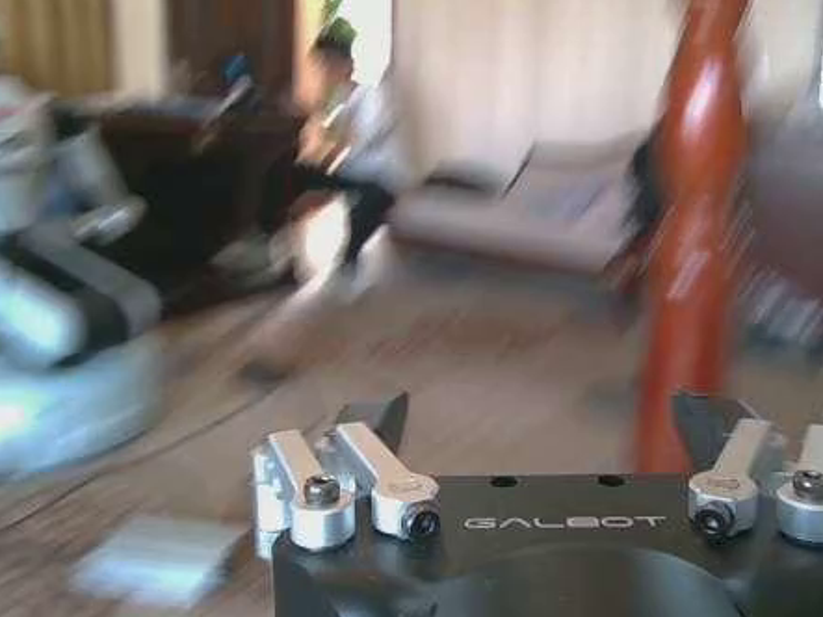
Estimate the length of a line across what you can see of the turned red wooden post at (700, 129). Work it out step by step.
Physical span ~ 6.9 cm
Endpoints: (664, 127), (746, 132)
Span in pixels = sqrt((746 - 664)**2 + (132 - 127)**2) = 82 px
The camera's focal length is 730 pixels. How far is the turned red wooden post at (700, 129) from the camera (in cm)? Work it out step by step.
Distance from the camera = focal length * physical span / span in pixels = 730 * 6.9 / 82 = 61.4 cm
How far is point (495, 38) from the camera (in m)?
4.088
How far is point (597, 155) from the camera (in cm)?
391.1
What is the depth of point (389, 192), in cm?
364.8
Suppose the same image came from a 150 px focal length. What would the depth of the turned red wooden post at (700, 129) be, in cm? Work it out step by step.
Distance from the camera = focal length * physical span / span in pixels = 150 * 6.9 / 82 = 12.6 cm
